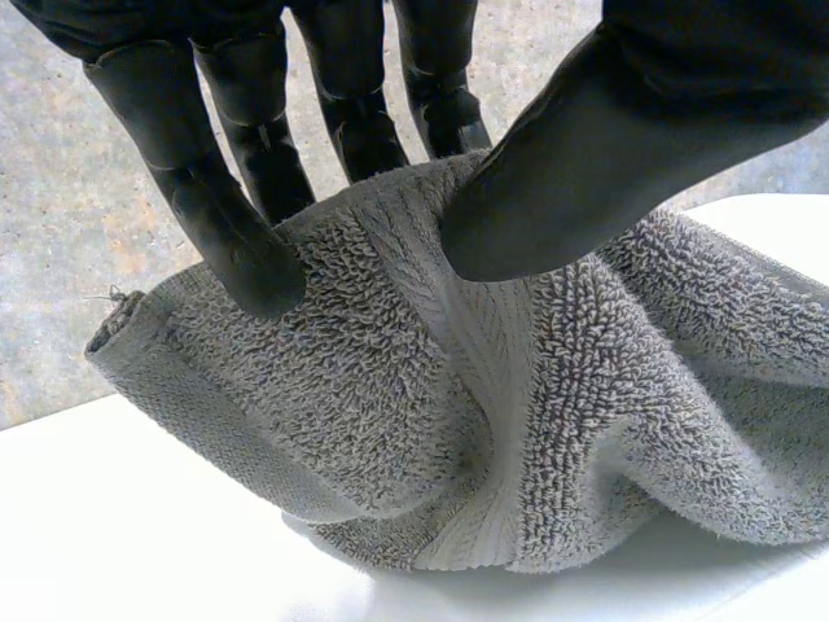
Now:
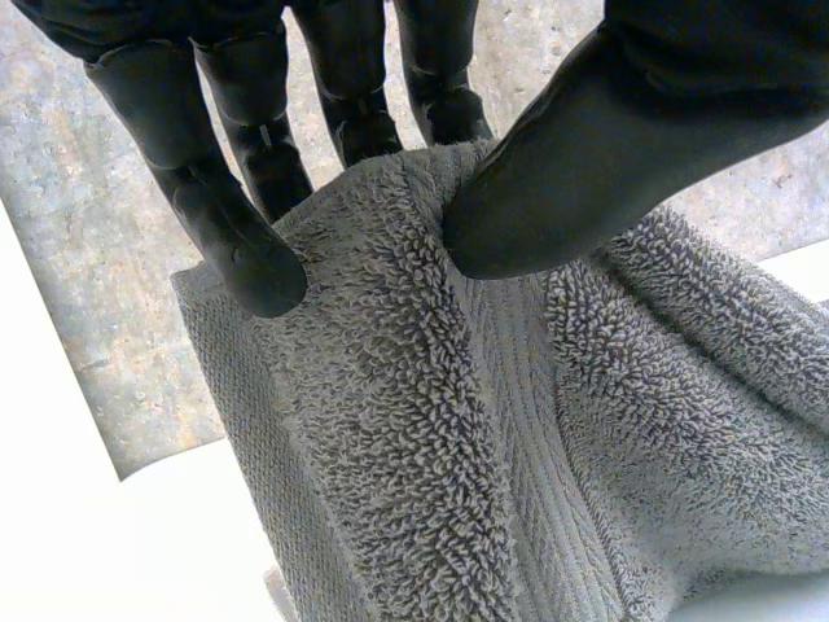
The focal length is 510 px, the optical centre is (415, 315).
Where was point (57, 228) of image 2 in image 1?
out of view
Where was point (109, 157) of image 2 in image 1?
out of view
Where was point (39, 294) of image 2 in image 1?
out of view
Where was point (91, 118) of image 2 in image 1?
out of view
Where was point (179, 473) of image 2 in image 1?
[0, 453]
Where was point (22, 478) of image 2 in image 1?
out of view
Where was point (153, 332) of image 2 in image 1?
out of view
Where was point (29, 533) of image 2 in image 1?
out of view
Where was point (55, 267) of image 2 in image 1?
out of view
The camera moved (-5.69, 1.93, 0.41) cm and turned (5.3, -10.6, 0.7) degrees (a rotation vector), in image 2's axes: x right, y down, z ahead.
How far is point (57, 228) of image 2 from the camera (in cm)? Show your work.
In image 1: out of view, so can't triangulate
Depth ≈ 56.7 cm
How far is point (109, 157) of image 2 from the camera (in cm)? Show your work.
In image 1: out of view, so can't triangulate
Depth ≈ 56.6 cm
